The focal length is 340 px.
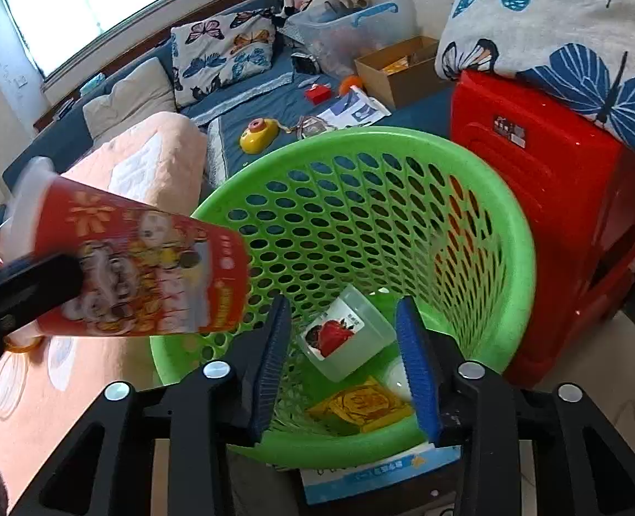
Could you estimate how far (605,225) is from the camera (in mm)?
307

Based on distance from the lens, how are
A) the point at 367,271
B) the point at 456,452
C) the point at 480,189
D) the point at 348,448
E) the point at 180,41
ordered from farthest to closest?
the point at 180,41 → the point at 367,271 → the point at 456,452 → the point at 480,189 → the point at 348,448

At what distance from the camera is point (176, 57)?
150.4 centimetres

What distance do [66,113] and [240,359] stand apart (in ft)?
7.716

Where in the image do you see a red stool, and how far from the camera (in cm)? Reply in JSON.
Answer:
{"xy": [561, 171], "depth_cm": 29.8}

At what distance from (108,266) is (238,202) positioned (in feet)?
0.646

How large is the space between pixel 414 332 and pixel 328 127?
34.40 inches

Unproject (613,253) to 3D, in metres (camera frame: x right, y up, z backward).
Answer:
(0.491, -0.009, -0.412)

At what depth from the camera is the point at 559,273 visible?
382 mm

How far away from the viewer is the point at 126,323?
0.131 metres

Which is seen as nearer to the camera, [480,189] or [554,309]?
[480,189]

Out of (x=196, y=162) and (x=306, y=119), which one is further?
(x=306, y=119)

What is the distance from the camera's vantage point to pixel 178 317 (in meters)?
0.146

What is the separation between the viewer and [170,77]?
5.277 feet

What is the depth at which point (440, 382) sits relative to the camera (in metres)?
0.078

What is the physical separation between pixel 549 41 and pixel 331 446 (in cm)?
43.5

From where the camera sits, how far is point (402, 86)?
0.787m

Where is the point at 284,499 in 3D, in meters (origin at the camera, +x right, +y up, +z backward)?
(-0.044, -0.284, -0.325)
